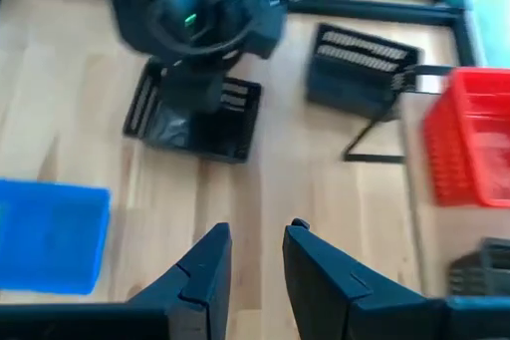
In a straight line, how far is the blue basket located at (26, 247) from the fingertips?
36.2 cm
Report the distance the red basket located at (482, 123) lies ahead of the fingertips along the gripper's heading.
21.3 cm
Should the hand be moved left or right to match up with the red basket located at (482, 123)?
right
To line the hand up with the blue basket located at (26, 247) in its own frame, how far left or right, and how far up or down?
left 24.4 cm, down 14.8 cm
